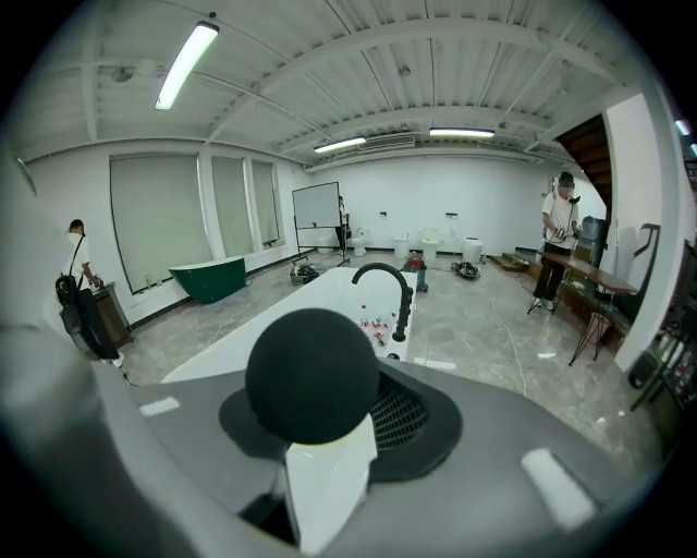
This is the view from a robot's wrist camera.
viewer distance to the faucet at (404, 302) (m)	0.6
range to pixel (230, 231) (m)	3.1
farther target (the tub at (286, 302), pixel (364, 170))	pixel (364, 170)
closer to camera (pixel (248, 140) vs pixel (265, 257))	pixel (248, 140)
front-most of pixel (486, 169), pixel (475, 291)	pixel (475, 291)
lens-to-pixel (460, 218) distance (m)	3.7
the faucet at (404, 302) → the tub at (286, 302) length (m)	0.7
